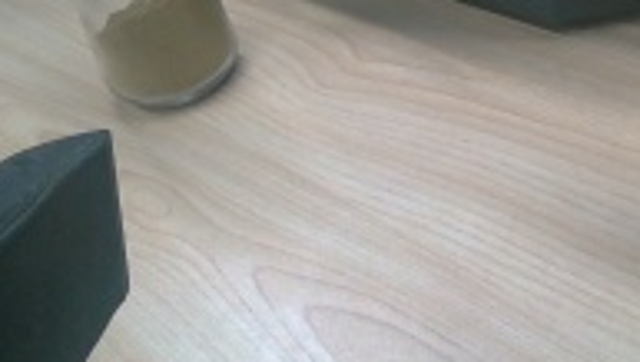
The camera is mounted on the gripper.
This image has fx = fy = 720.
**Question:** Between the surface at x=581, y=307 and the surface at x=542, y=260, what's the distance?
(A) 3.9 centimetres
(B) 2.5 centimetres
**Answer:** B

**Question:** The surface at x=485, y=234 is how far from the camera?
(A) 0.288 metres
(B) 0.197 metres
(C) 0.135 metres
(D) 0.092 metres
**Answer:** A

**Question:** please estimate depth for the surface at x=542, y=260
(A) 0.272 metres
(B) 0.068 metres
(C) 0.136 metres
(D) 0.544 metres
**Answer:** A

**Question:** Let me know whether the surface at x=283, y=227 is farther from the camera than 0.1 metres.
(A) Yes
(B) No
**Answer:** A

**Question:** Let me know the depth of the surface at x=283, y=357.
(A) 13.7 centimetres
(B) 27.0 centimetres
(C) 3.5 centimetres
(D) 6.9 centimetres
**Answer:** B

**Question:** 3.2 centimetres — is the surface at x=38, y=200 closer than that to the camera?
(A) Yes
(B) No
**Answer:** B

